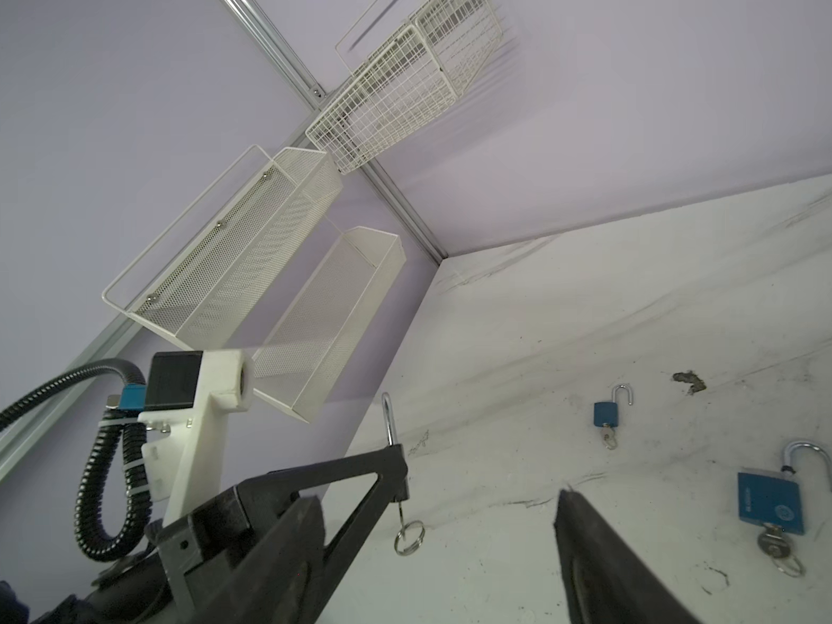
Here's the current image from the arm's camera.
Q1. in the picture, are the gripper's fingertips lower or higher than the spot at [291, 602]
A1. The gripper's fingertips are higher in the picture.

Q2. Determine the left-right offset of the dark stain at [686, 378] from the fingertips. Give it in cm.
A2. 27.6 centimeters to the right or so.

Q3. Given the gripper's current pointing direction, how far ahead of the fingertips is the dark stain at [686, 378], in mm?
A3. Around 248 millimeters to go.

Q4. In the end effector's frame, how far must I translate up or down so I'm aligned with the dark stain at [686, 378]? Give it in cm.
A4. You'd move 15.0 centimeters down.

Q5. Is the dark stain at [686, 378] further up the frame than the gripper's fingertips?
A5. Yes.

